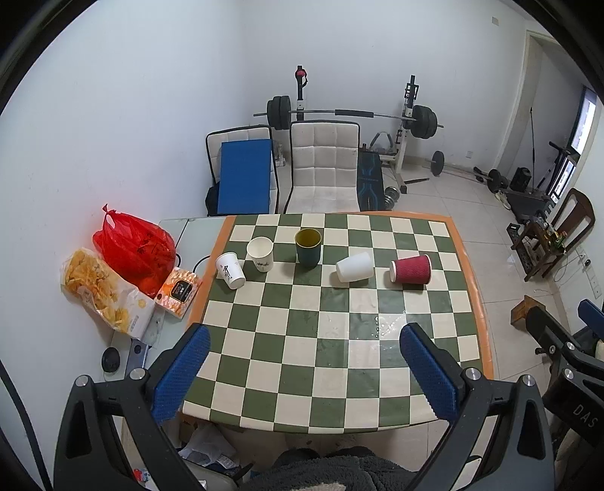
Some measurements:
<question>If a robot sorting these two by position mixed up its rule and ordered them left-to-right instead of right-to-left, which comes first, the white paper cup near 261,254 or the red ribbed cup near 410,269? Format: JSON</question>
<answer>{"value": "the white paper cup"}</answer>
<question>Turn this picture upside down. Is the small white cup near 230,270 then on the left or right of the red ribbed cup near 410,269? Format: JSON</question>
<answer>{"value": "right"}</answer>
